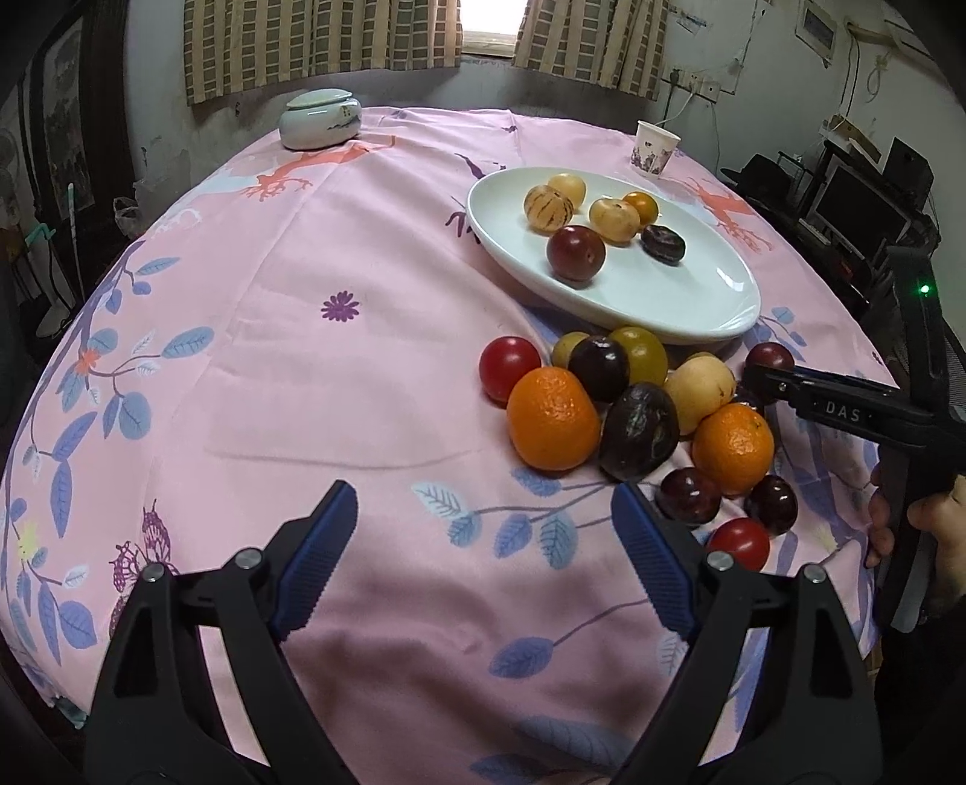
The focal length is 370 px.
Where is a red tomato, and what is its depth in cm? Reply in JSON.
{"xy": [508, 358], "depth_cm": 17.4}
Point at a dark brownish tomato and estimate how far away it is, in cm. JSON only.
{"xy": [575, 249], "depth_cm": 22.4}
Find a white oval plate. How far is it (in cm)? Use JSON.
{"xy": [709, 298], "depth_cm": 26.7}
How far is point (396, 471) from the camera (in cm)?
15.8
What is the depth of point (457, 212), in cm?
29.5
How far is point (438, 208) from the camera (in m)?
0.30
